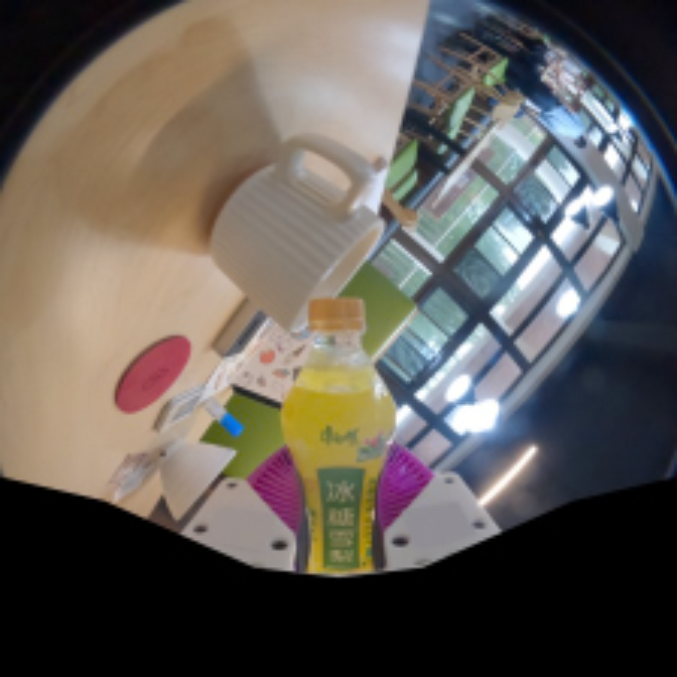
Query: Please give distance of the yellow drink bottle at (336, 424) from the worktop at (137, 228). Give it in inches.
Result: 5.2in
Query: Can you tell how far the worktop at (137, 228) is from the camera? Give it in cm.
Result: 9.2cm
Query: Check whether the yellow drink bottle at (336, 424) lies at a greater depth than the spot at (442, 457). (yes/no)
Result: no
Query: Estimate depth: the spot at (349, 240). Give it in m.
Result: 0.133m
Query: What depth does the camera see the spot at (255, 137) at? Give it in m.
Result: 0.115m
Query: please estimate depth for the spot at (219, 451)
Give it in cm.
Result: 40.8cm
